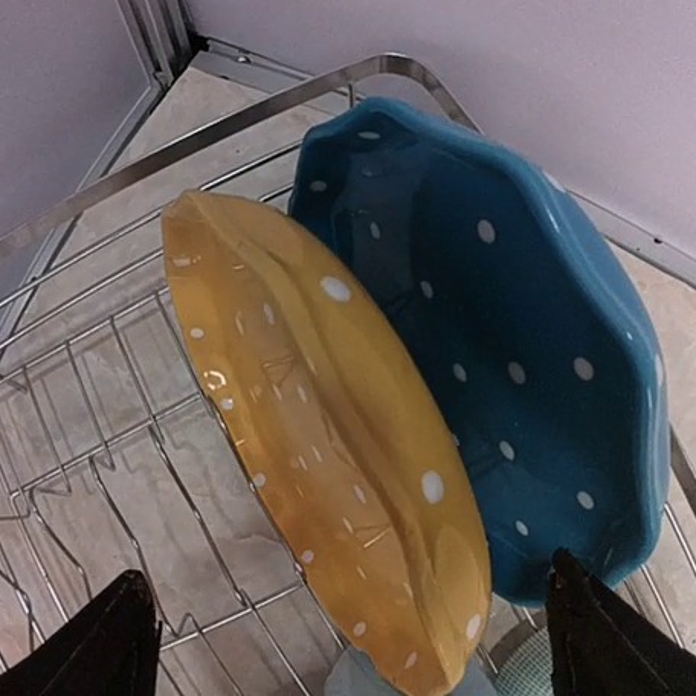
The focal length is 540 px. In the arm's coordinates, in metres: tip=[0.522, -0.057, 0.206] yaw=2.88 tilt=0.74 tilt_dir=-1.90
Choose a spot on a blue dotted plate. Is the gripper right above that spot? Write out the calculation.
Blue dotted plate: at (510, 360)
Spot straight below the gripper: (327, 526)
Offset right in the picture ~ 0.051 m
Offset up in the picture ~ 0.057 m
Picture right, in the arm's axes = (cos(yaw), sin(yaw)) = (cos(2.88), sin(2.88)) = (-0.966, 0.259)
Picture up, in the arm's axes = (-sin(yaw), cos(yaw)) = (-0.259, -0.966)
Move = offset right * picture right + offset up * picture up = 0.051 * (-0.966, 0.259) + 0.057 * (-0.259, -0.966) = (-0.064, -0.042) m
Target = tip + move = (0.522, -0.057) + (-0.064, -0.042) = (0.458, -0.099) m
Length of the move = sqrt((-0.064)**2 + (-0.042)**2) = 0.077 m
Lined up (within 0.02 m)? 0.077 >= 0.02, so no
